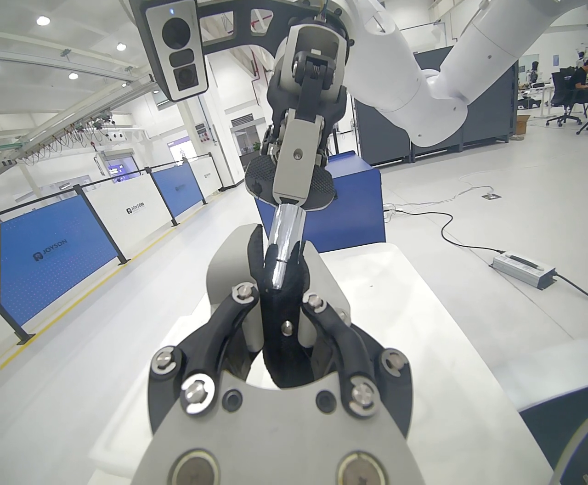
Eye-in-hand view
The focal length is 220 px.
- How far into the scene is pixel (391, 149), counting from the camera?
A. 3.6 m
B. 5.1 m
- A. 3.6 m
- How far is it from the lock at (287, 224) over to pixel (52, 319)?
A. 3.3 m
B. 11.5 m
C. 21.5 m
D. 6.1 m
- A. 3.3 m
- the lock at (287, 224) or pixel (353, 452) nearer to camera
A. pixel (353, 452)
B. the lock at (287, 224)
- A. pixel (353, 452)
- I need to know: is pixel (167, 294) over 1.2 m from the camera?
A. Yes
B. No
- A. Yes
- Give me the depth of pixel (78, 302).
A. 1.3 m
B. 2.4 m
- B. 2.4 m
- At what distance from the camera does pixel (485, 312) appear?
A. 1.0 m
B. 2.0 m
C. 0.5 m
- A. 1.0 m
